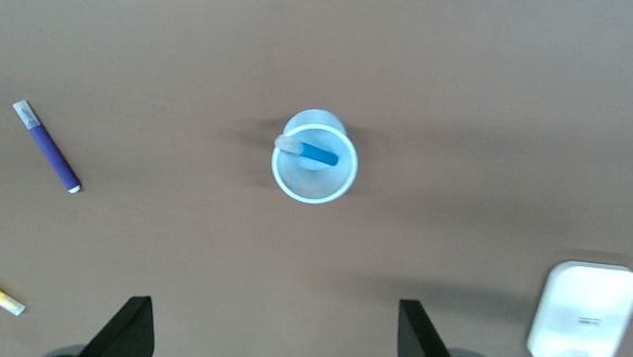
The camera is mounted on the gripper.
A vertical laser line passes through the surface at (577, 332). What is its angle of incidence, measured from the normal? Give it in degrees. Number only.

2

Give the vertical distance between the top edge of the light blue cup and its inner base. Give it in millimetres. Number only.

90

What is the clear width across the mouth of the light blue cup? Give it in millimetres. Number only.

84

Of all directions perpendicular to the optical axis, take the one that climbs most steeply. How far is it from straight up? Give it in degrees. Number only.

70

